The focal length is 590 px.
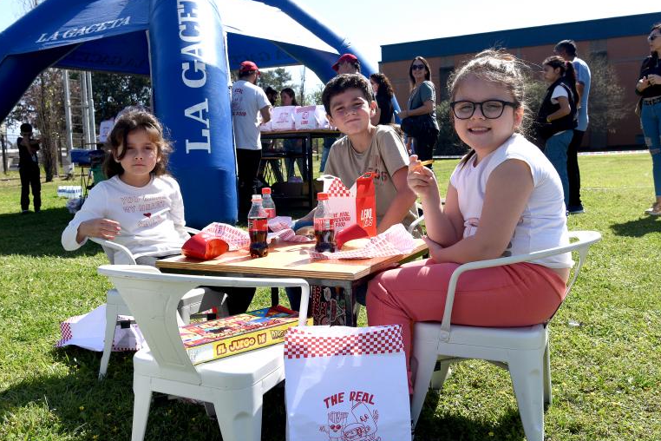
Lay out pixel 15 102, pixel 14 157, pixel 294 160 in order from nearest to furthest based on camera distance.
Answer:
pixel 15 102, pixel 294 160, pixel 14 157

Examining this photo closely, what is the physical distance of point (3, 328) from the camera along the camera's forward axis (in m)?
3.79

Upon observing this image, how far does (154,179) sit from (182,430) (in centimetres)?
148

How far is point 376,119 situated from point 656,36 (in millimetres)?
3753

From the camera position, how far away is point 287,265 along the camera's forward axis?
236 centimetres

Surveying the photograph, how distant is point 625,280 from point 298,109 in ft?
18.8

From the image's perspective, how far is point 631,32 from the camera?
3629 centimetres

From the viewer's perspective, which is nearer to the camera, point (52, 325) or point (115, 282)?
point (115, 282)

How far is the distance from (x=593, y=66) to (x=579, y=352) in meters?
34.7

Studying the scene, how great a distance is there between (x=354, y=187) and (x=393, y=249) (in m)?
0.38

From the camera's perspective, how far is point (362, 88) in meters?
3.21

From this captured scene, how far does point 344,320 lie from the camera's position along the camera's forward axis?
2.64m

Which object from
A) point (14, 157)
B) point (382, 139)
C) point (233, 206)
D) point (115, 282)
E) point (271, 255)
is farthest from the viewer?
point (14, 157)

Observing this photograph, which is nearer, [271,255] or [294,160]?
[271,255]

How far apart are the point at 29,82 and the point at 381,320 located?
28.6 ft

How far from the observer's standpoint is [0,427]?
2.51 m

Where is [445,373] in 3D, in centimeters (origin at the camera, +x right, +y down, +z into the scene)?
(55, 73, 285)

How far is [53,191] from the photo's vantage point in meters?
14.9

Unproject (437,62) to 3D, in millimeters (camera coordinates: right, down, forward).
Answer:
(7047, -10439, 39615)

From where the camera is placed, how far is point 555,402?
106 inches

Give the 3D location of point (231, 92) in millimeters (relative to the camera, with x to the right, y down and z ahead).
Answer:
(-1296, -1667, 7706)

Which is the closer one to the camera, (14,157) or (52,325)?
(52,325)

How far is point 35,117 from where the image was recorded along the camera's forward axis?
23625mm
